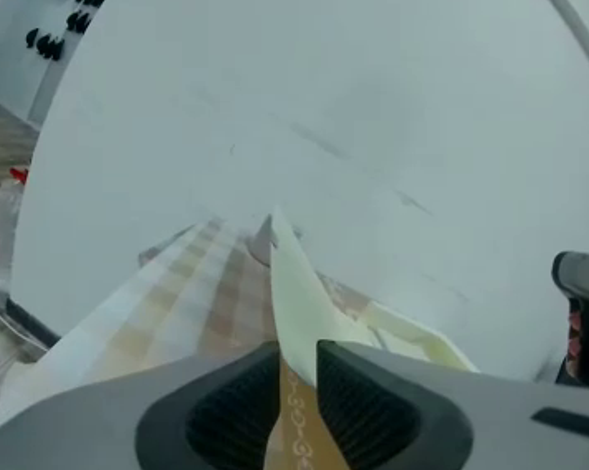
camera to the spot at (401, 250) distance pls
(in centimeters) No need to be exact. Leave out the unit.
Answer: 66
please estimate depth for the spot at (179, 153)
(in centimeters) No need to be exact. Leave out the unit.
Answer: 54
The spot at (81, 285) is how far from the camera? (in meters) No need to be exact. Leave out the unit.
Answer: 0.60
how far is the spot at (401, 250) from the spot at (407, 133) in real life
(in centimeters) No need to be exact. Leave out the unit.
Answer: 31
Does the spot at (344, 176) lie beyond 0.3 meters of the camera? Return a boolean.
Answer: True
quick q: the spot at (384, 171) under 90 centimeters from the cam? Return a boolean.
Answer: True
